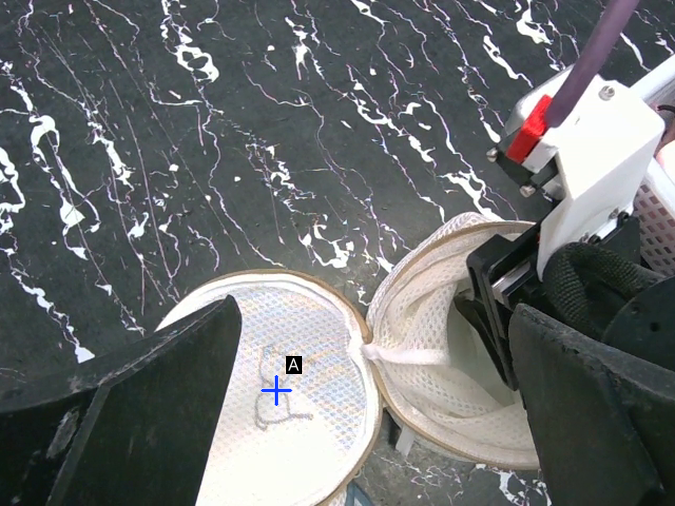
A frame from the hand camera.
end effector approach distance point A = 4.6 cm
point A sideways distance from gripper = left: 6.6 cm
